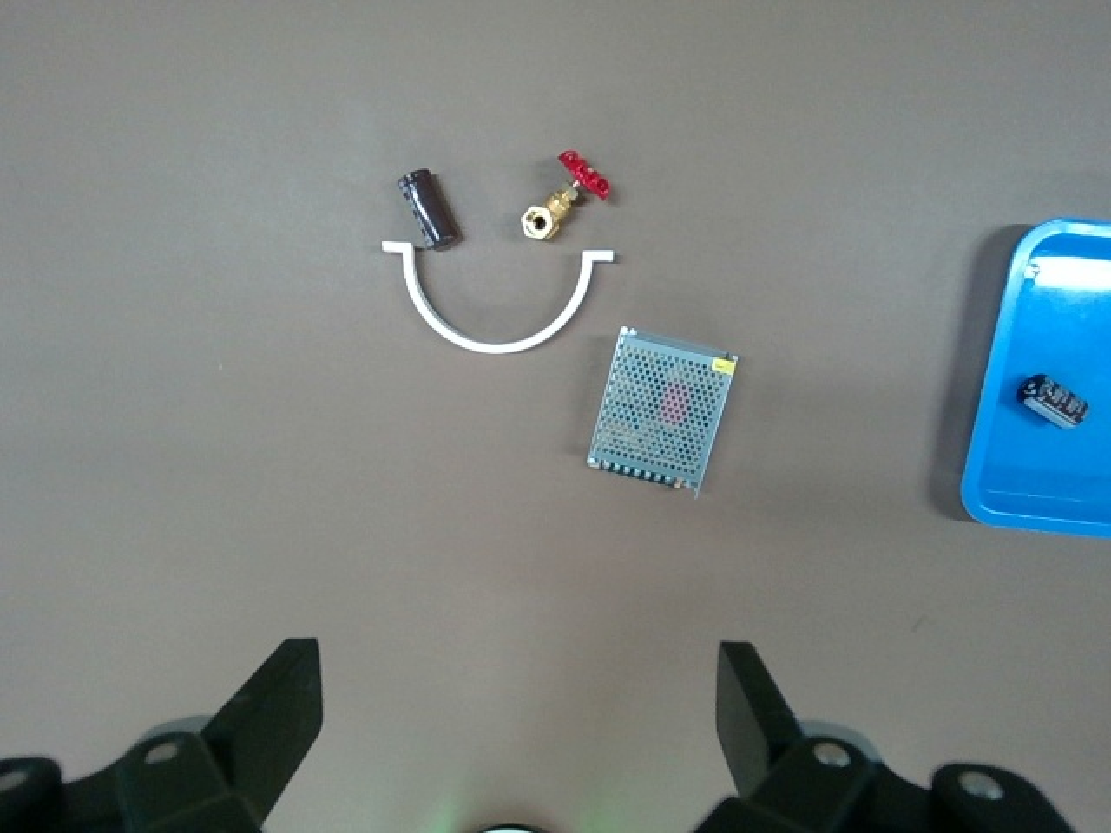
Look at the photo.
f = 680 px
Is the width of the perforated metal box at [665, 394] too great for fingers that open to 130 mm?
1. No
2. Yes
1
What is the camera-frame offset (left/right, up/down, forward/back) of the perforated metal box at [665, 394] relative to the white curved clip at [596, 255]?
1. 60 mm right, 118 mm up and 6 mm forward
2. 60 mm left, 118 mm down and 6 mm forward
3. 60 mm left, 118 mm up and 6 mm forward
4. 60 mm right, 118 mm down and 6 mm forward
4
